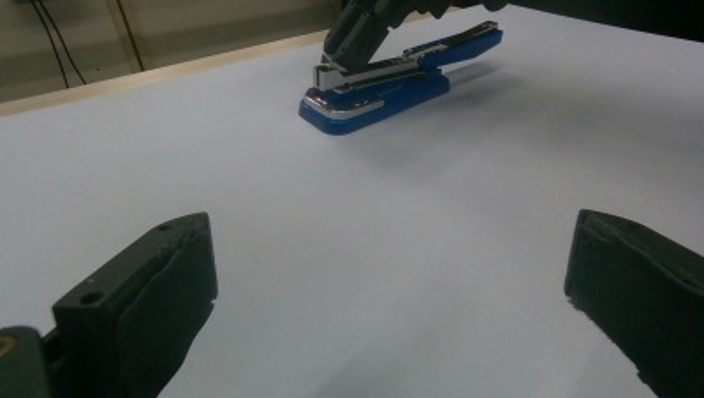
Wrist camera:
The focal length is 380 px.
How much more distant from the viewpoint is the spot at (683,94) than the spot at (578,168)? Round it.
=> 9 cm
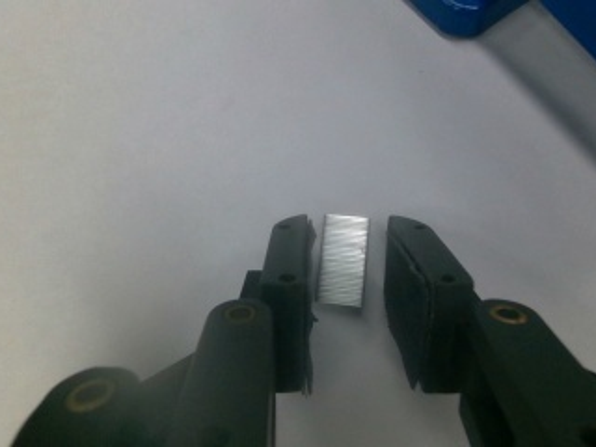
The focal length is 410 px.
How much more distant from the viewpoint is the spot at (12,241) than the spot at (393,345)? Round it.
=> 2 cm
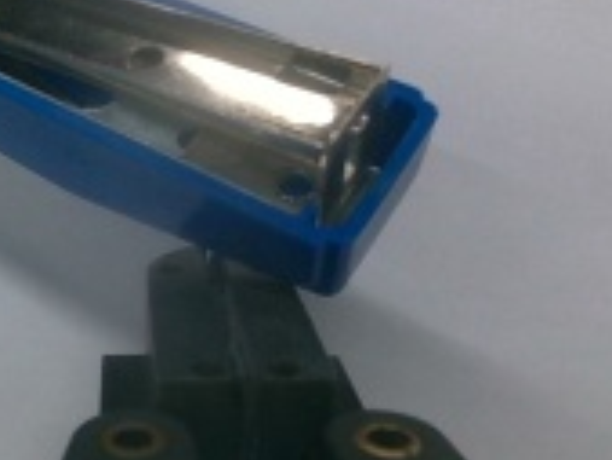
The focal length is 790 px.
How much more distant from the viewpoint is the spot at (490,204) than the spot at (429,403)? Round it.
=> 2 cm
